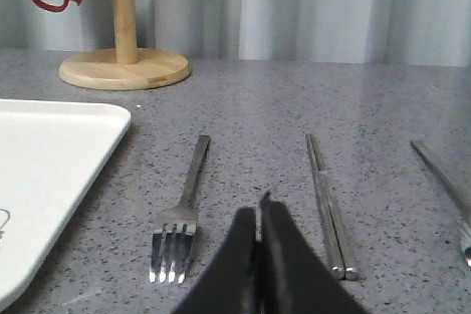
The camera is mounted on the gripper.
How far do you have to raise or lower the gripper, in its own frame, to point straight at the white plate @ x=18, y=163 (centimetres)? down 9.6 cm
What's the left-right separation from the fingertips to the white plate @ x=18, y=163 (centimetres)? left 17.7 cm
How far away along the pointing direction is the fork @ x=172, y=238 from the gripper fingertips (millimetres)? 140 mm
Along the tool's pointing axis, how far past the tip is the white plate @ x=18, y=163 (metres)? 0.229 m
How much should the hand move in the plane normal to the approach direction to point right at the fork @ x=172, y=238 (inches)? left 2.0 in, down 3.9 in
